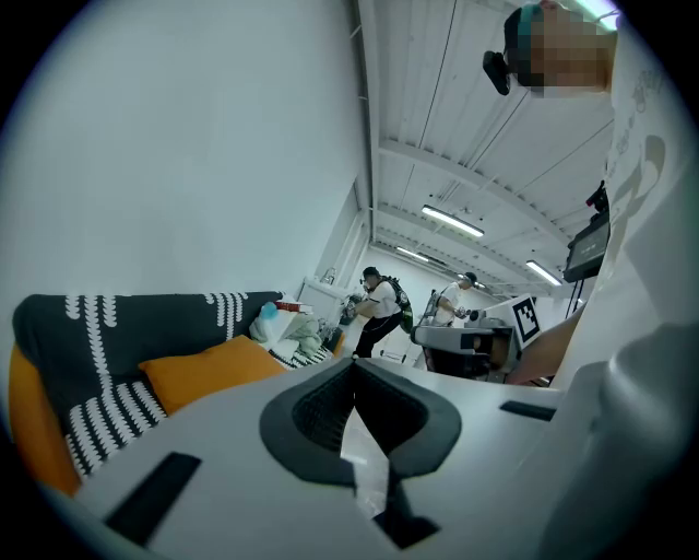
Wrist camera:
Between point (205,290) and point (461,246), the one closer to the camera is point (205,290).
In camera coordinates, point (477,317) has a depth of 0.7 feet.
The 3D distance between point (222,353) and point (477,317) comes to 2.7 feet.
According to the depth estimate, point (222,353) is 1.7 feet from the camera.
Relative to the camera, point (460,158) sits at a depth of 5.2 feet.
